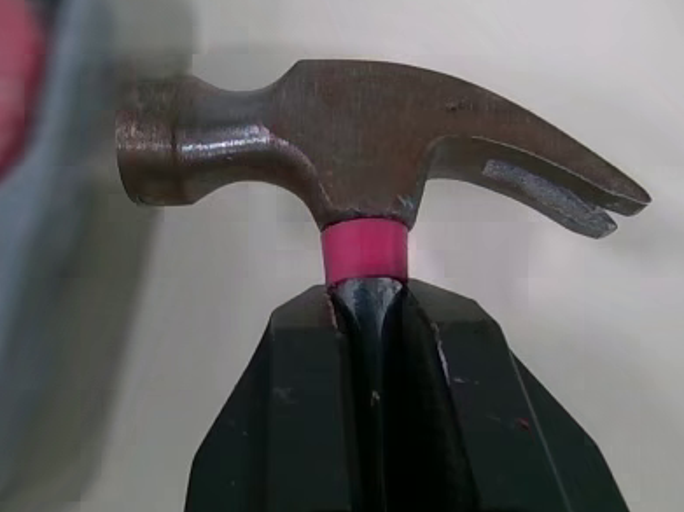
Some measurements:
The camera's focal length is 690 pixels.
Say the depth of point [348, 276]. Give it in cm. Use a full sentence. From where the picture was taken, point [348, 276] is about 10 cm away.
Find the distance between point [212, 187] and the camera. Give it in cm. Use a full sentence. Looking through the camera, point [212, 187] is about 11 cm away.
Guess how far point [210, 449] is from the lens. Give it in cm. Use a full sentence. The estimated depth of point [210, 449] from the camera is 7 cm.
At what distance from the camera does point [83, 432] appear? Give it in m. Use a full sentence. The distance from the camera to point [83, 432] is 0.12 m.
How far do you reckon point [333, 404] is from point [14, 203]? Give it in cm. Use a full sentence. The distance separating point [333, 404] and point [14, 203] is roughly 8 cm.
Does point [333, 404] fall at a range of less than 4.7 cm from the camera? no
